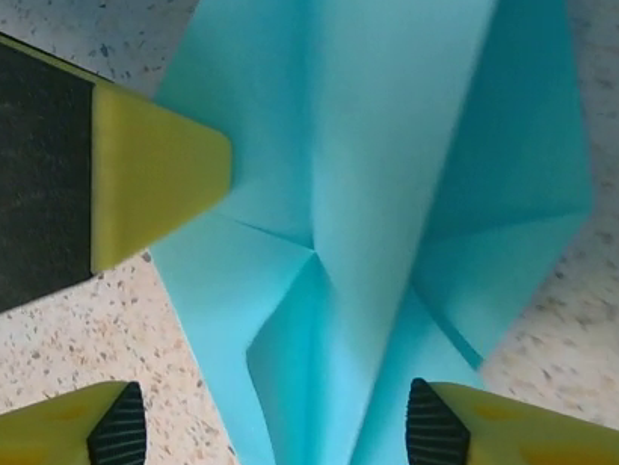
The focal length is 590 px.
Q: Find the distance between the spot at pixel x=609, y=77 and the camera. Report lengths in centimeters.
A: 13.4
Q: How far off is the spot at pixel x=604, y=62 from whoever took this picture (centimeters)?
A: 13.4
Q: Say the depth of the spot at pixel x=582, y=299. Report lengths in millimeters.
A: 140
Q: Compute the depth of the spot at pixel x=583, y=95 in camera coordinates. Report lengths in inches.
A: 5.4
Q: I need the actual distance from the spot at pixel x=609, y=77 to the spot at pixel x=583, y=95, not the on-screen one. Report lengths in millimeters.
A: 6
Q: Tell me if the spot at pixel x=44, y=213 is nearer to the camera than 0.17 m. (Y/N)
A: Y
